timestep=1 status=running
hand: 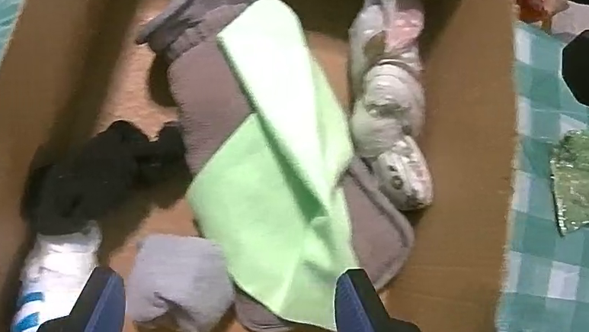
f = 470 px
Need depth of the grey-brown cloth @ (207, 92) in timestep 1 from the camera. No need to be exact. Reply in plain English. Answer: Depth: 24 centimetres.
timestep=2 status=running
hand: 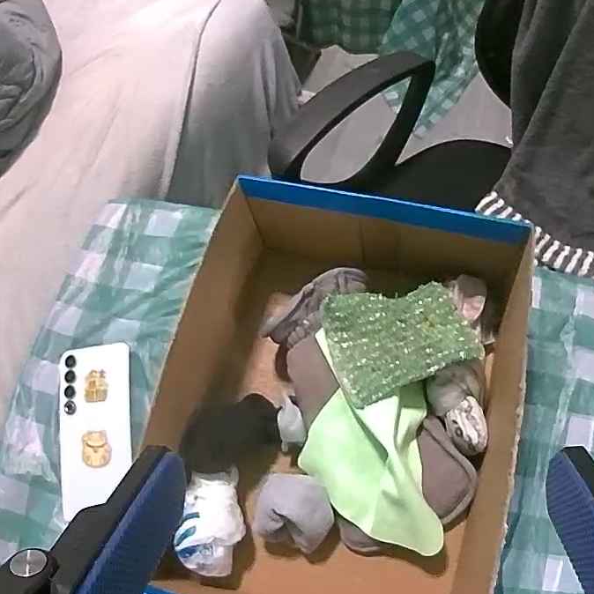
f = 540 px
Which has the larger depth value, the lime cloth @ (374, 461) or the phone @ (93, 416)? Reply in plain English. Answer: The phone is deeper.
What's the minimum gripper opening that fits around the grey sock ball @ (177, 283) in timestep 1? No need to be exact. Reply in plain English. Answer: Looks like 6 centimetres.
